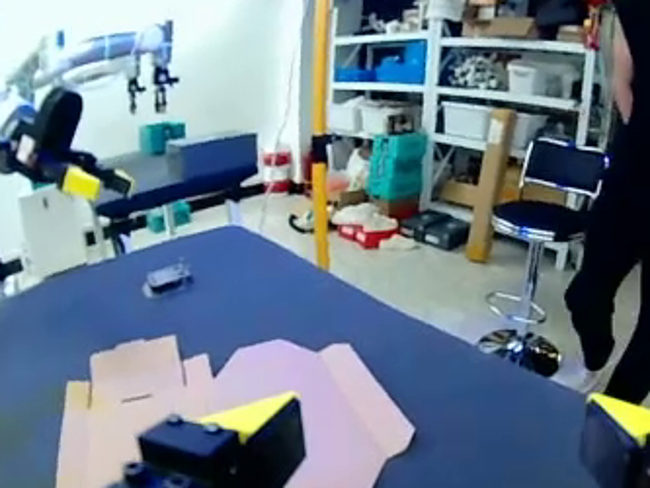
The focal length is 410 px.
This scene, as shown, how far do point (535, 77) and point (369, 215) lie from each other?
147.1cm

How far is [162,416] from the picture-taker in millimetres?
422

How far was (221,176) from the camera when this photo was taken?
5.144 feet

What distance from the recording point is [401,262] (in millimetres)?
2463

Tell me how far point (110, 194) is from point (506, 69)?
246.2 centimetres

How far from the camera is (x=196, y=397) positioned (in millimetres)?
452

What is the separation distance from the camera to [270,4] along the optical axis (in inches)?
130.00

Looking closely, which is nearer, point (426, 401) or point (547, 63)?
point (426, 401)

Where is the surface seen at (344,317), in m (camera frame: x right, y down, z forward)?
(0.027, 0.108, 0.605)

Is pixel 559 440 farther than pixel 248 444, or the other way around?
pixel 559 440

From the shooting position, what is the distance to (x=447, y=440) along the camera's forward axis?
0.37 metres

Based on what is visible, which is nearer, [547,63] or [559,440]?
[559,440]

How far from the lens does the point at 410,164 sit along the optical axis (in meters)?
2.84

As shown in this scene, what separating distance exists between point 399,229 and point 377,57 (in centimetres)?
171.9

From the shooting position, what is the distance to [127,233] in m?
1.41

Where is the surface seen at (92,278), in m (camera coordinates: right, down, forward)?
(-0.498, 0.068, 0.760)

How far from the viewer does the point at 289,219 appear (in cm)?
320.5

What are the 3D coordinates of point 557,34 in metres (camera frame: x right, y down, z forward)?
(1.308, -1.294, 1.929)

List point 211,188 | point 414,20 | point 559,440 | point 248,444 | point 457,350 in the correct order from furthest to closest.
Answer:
point 414,20, point 211,188, point 457,350, point 559,440, point 248,444

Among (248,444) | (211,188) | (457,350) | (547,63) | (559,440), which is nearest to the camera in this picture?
(248,444)

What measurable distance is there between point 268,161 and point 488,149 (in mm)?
2187

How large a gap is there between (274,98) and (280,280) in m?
3.28

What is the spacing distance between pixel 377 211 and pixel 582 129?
5.028 ft
